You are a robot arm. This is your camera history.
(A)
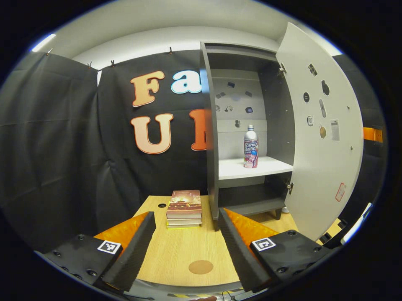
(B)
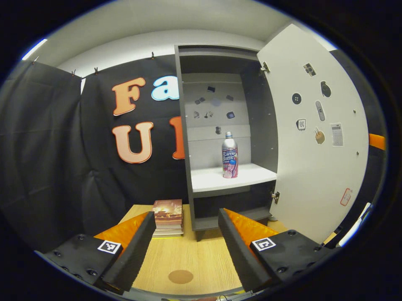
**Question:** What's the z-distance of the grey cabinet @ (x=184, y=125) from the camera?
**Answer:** About 40.6 centimeters.

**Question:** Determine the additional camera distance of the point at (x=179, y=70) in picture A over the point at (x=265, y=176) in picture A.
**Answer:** About 15.2 centimeters.

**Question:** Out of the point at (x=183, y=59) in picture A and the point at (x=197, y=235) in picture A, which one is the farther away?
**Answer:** The point at (x=183, y=59) in picture A.

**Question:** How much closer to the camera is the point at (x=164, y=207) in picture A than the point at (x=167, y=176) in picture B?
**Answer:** 14.0 centimeters.

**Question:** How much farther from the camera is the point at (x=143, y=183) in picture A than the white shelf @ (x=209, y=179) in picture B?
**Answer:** 47.1 centimeters.

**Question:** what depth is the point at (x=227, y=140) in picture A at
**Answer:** About 76.9 centimeters.

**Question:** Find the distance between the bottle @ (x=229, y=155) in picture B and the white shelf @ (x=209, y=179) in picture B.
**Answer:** About 13.4 centimeters.

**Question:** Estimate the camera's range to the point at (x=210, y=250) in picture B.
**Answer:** About 43.3 centimeters.

